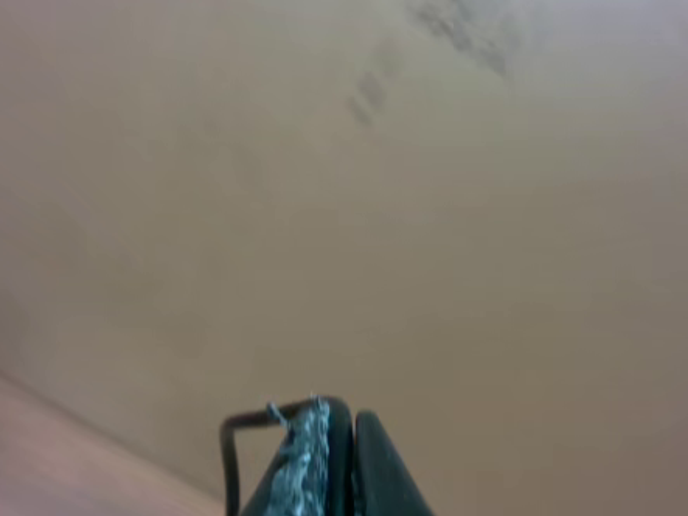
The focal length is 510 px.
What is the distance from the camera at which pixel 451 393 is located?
22.42 inches

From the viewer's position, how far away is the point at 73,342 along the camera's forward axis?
0.62 m

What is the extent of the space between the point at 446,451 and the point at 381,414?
0.09 m

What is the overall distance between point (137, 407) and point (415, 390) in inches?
13.80

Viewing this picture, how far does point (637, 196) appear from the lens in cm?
46.2

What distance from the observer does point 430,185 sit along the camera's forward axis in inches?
19.32

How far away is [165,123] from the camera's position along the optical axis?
509 millimetres

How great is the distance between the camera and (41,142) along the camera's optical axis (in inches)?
21.08

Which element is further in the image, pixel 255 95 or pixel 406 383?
pixel 406 383

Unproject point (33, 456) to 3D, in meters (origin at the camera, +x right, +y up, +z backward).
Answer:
(-0.360, -0.230, -0.588)

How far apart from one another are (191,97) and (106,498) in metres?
0.47

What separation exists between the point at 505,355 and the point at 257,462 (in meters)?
0.34

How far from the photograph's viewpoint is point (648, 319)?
50.2 centimetres

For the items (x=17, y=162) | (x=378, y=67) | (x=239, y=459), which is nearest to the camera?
(x=378, y=67)

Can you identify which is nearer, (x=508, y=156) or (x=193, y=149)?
(x=508, y=156)

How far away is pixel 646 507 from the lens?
584 mm

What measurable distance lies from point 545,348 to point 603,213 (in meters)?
0.15

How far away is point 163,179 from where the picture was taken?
0.53 metres

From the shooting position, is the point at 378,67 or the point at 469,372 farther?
the point at 469,372

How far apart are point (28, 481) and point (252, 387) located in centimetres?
26.2

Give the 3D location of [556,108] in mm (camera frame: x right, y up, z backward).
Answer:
(192, 135, -447)

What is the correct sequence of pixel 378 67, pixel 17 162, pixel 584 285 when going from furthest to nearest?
pixel 17 162
pixel 584 285
pixel 378 67

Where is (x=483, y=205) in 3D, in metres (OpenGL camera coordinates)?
(0.136, 0.051, -0.489)
